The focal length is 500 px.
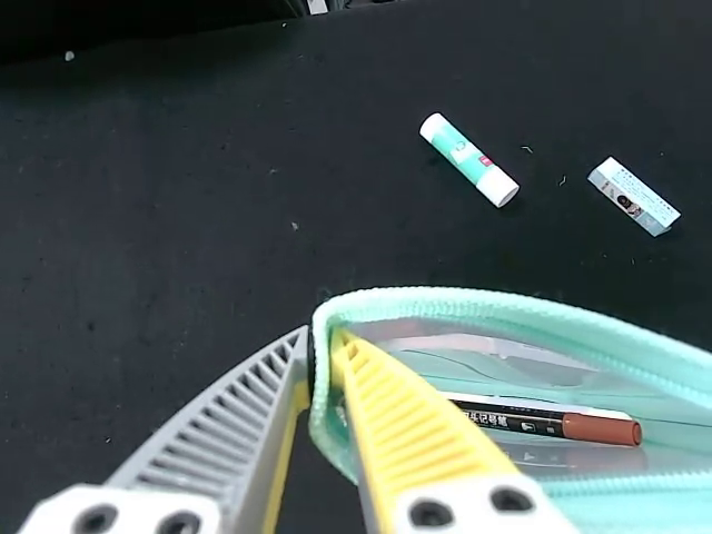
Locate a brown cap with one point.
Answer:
(602, 429)

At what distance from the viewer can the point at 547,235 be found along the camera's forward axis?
0.957 ft

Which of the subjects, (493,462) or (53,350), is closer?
(493,462)

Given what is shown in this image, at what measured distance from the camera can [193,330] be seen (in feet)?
0.930

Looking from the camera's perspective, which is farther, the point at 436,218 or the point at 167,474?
the point at 436,218

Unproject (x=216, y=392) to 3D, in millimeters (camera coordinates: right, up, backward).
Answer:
(-28, -29, -112)

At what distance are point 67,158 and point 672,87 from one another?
37.1 cm

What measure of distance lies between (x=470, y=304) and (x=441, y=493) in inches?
3.00

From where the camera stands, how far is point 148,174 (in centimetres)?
30.3

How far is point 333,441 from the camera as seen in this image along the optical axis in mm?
136

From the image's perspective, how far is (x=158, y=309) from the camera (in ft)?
0.939

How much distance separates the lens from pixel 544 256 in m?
0.289

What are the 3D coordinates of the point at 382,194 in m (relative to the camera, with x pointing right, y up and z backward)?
(0.022, 0.039, -0.299)

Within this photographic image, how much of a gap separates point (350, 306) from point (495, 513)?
2.93 inches

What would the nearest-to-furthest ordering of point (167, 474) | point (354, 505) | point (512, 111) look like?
point (167, 474) < point (354, 505) < point (512, 111)

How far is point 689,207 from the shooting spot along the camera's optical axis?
0.965ft

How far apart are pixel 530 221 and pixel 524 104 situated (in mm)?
75

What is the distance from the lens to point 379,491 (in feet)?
0.295
